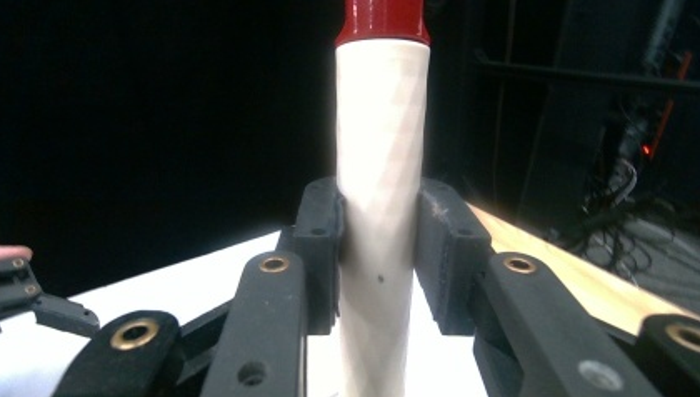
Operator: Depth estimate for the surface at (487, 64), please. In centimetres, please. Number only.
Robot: 121
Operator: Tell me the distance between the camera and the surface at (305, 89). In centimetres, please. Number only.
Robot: 113
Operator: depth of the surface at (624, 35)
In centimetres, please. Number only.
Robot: 129
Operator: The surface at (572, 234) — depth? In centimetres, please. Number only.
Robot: 149
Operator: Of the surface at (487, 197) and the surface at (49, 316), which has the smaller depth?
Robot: surface at (49, 316)
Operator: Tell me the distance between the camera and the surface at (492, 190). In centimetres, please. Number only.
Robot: 138
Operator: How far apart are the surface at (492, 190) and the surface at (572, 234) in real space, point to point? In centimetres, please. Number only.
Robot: 43
